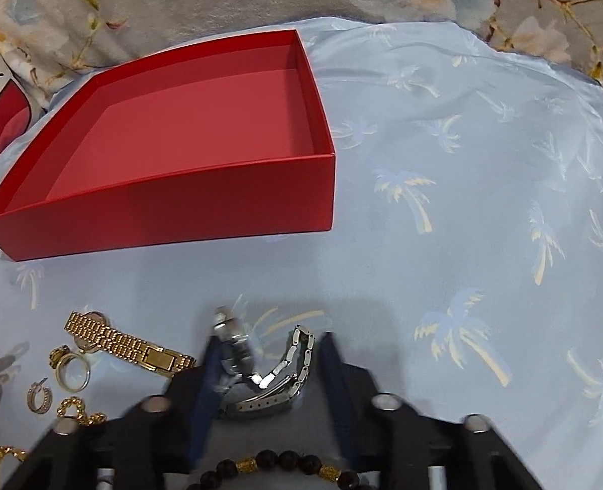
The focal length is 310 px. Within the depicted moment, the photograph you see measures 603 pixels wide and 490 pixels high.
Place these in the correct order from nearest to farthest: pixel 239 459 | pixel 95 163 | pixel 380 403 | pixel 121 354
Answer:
pixel 380 403
pixel 239 459
pixel 121 354
pixel 95 163

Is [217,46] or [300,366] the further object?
[217,46]

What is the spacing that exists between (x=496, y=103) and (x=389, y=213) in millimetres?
206

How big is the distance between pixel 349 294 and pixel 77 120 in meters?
0.319

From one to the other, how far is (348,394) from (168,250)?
12.7 cm

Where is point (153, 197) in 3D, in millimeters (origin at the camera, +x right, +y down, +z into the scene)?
(-70, -24, 136)

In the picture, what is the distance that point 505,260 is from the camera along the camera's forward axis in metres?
0.148

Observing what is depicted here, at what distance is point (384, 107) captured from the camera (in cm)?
24.7

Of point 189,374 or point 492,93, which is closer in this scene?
point 189,374

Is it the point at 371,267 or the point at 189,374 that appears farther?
the point at 371,267

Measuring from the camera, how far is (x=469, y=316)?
0.130 m

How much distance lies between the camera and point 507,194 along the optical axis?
0.579 ft

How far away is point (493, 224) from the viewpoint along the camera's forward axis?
163 mm

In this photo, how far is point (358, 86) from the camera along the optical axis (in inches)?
10.75

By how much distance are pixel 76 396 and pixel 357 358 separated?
13.3 cm

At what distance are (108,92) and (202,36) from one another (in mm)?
177

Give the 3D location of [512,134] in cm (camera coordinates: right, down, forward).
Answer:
(18.7, -10.0, 21.6)

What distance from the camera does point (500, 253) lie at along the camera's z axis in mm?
151

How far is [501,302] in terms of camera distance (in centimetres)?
13.3

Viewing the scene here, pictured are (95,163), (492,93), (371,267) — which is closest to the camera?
(371,267)

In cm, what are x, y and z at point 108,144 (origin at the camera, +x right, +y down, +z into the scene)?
(-17.9, -9.9, 24.4)

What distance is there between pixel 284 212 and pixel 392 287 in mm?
64

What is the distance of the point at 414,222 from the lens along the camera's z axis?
0.552ft
